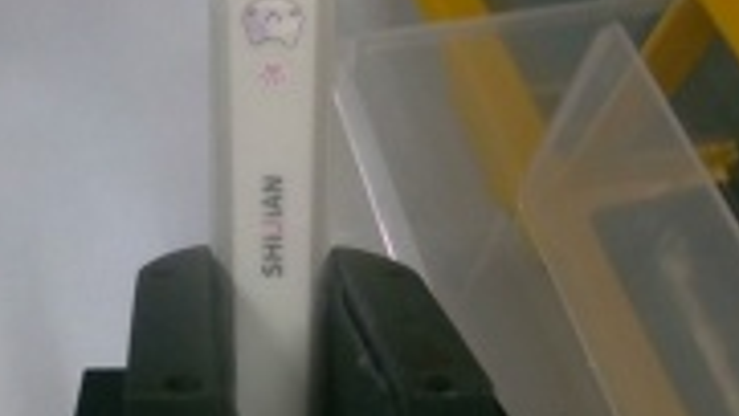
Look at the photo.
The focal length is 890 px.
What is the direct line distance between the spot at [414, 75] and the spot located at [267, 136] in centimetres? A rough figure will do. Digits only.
13
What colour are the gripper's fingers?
The gripper's fingers are black.
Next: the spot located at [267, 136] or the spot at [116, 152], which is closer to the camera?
spot located at [267, 136]
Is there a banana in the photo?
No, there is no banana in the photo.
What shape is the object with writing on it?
Long, narrow and straight
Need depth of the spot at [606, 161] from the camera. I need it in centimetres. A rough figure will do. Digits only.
24
